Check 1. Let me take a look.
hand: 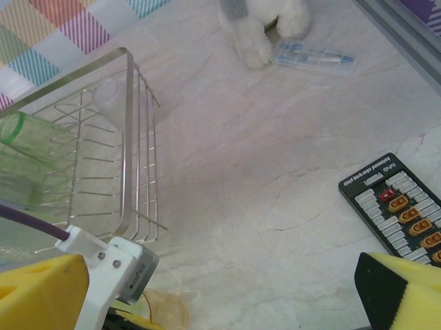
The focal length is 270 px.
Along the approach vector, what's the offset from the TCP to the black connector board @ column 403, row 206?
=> approx. 158 millimeters
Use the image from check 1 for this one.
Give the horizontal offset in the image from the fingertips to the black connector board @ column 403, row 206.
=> right by 186 millimeters
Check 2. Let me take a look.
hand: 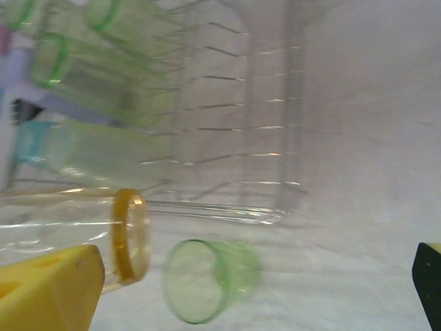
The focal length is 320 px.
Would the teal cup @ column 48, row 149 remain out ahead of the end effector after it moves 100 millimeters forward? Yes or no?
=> yes
